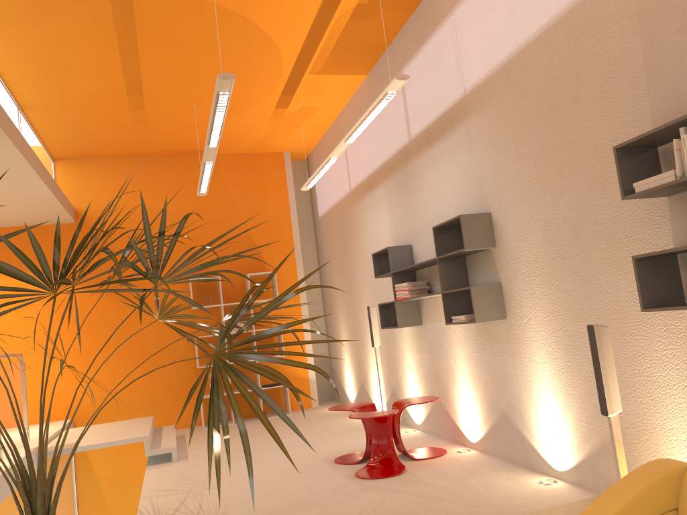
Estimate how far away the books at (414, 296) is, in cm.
551.2
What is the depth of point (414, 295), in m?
5.51
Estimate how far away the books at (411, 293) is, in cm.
551.5
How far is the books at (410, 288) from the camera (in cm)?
552.0
